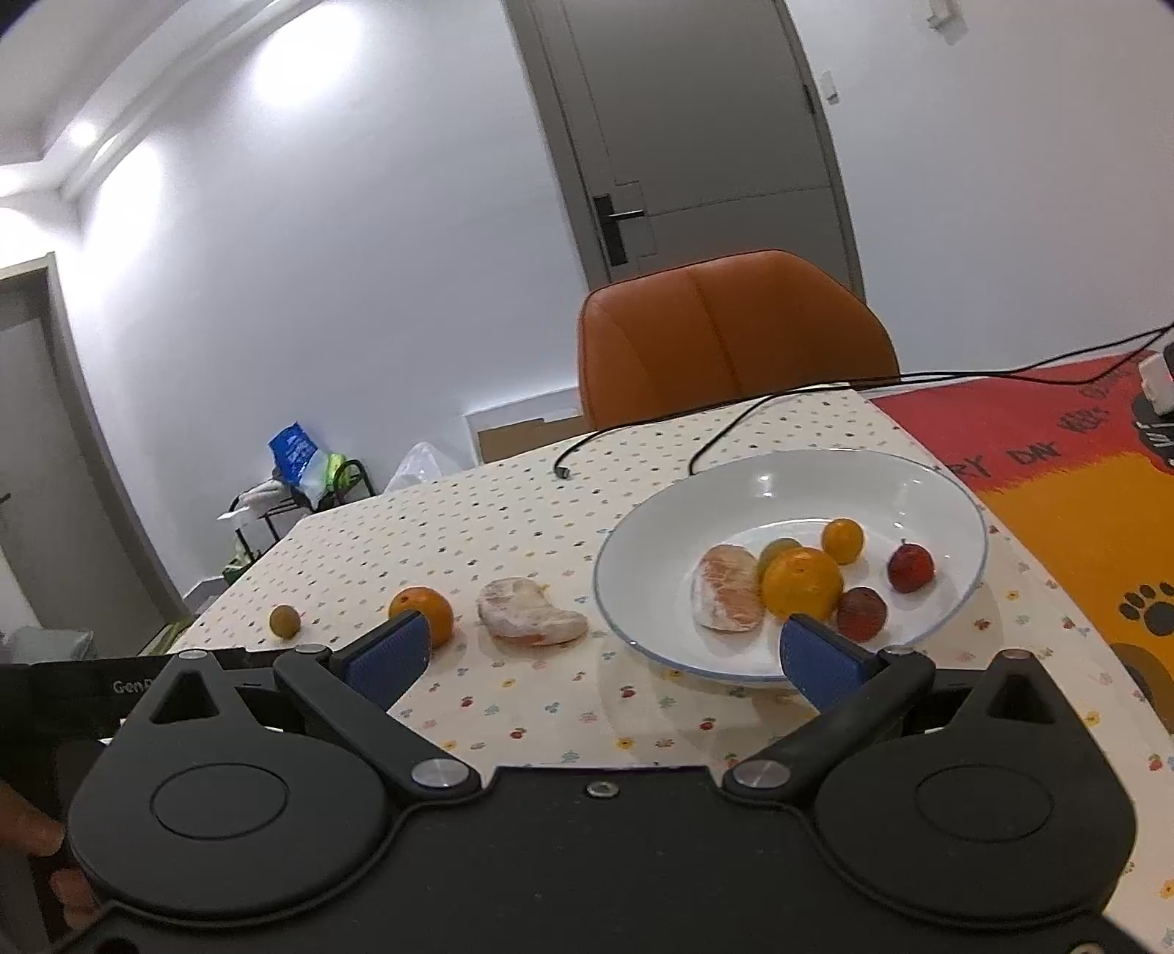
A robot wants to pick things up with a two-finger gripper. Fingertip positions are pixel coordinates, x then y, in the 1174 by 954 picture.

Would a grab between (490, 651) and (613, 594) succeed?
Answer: No

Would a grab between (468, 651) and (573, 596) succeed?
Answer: Yes

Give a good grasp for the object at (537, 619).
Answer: [[478, 647], [565, 594]]

